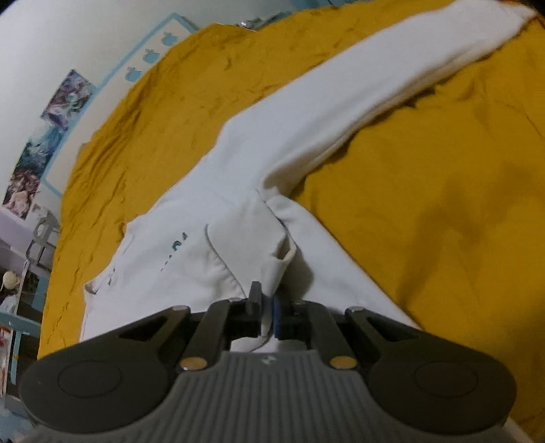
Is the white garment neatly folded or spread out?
It is spread out, with its fabric bunched up at the gripper.

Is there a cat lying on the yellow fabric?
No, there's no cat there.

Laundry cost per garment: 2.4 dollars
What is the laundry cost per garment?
The laundry cost is 2.4 dollars per garment.

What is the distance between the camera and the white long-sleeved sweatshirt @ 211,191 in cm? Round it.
About 29 cm

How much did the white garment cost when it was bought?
I can't tell what the garment cost from the photo.

